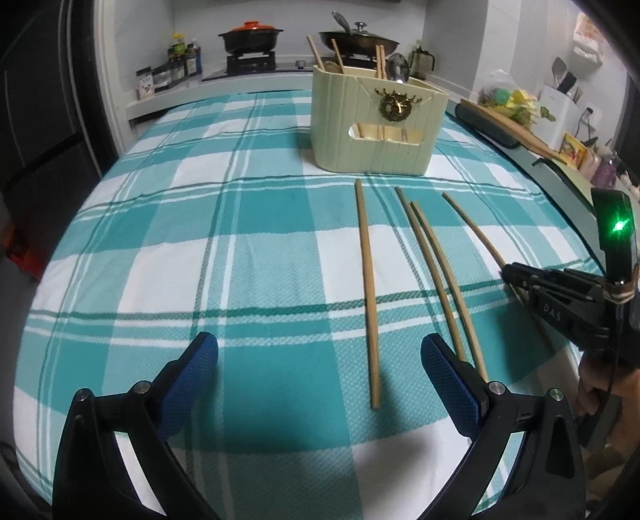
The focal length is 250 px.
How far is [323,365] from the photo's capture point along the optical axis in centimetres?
14.7

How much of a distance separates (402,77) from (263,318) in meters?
0.374

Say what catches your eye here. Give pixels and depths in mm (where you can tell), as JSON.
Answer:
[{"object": "red-lidded pot", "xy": [250, 34]}, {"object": "cream utensil holder", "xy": [376, 152], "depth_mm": 272}, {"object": "teal plaid cloth", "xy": [199, 223], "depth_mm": 223}, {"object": "wok", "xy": [357, 38]}]

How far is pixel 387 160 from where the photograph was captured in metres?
0.284

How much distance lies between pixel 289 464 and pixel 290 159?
325 mm

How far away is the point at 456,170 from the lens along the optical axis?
33.4 cm

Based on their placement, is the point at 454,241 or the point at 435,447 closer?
the point at 435,447

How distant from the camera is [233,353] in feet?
0.482

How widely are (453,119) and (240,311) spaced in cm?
79.8

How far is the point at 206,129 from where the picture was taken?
1.279 ft

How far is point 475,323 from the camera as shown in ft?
0.553

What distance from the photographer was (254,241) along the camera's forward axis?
8.29 inches

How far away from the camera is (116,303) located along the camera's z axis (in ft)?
0.521

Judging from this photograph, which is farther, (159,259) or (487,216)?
(487,216)

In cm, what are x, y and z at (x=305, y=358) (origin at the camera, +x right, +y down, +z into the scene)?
(-0.8, 5.9, 14.9)

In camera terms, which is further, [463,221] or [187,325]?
[463,221]

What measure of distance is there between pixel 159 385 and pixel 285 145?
0.349 metres

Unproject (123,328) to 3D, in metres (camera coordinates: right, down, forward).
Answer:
(-0.153, 0.050, 0.146)
